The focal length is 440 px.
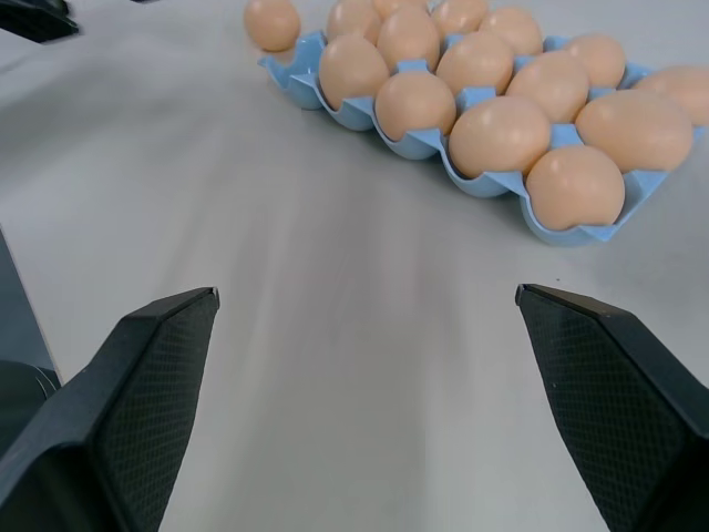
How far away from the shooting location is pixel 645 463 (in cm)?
6.1

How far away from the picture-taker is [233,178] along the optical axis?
0.26 metres

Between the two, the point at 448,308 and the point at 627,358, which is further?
the point at 448,308

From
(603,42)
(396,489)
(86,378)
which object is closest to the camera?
(86,378)

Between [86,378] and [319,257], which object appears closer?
[86,378]

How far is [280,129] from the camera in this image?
0.29 m

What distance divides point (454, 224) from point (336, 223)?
61mm

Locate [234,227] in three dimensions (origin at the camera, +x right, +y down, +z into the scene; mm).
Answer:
(-61, -20, 232)

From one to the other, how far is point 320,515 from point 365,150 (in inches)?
7.79

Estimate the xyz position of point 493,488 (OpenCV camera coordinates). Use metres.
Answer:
(0.048, 0.074, 0.143)

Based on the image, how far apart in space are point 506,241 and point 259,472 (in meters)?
0.15

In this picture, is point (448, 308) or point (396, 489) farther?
point (448, 308)

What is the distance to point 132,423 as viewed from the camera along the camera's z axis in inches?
2.42

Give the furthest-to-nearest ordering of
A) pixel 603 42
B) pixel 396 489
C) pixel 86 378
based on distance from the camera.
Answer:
pixel 603 42
pixel 396 489
pixel 86 378

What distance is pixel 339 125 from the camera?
11.25 inches

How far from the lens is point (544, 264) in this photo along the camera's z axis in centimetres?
20.4

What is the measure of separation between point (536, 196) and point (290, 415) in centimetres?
13.9

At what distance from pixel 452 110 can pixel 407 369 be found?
138mm

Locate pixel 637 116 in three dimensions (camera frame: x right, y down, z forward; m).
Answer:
(0.134, -0.069, 0.201)

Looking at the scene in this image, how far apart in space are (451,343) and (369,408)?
4.3 centimetres

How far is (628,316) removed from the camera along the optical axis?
0.07m

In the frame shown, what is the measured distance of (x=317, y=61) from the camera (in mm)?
295

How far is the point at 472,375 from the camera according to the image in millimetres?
170
